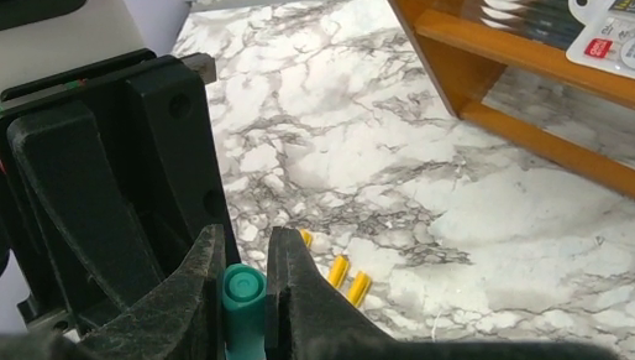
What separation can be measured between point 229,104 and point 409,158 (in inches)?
10.75

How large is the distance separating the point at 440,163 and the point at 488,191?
55 mm

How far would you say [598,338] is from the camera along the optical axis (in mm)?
416

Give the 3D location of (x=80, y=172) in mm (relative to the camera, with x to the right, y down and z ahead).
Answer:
(-61, -2, 134)

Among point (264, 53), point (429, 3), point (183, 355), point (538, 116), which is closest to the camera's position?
point (183, 355)

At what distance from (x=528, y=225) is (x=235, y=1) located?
0.54m

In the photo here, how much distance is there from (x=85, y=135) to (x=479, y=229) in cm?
41.3

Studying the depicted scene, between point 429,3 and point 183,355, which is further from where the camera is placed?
point 429,3

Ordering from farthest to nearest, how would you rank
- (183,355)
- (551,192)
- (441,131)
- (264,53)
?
(264,53), (441,131), (551,192), (183,355)

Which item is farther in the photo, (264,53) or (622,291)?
(264,53)

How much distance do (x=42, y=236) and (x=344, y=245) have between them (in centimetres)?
41.8

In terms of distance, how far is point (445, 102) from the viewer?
52.9 cm

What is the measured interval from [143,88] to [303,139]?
481mm

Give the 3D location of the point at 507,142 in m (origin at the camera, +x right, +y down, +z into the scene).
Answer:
(0.175, -0.034, 0.509)

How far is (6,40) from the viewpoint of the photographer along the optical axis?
0.14m

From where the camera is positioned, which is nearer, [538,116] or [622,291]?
[622,291]

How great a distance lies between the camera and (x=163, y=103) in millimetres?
145

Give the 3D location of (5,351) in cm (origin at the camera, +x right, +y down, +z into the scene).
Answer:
(-2.0, 1.1, 3.3)

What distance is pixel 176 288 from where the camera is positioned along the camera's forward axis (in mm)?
97

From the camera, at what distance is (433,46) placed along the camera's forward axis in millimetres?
476

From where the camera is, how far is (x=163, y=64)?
6.00 inches

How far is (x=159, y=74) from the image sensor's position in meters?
0.15

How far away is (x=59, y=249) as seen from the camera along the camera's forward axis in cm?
13.9
